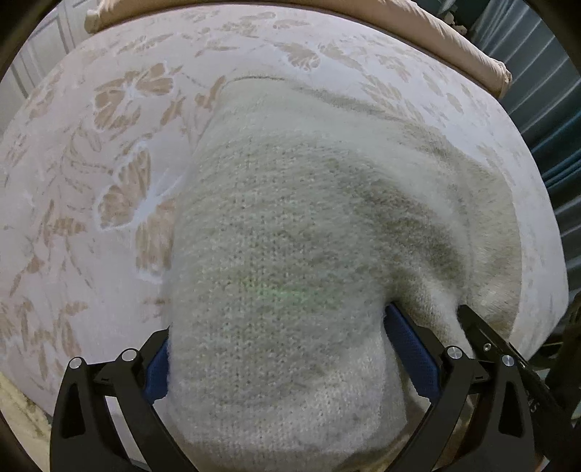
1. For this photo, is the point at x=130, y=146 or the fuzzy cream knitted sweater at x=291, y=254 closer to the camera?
the fuzzy cream knitted sweater at x=291, y=254
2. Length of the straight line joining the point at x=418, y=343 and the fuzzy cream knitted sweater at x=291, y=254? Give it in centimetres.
around 6.3cm
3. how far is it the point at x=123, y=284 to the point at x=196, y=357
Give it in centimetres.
around 10.0cm
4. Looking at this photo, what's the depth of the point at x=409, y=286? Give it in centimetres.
around 10.1cm
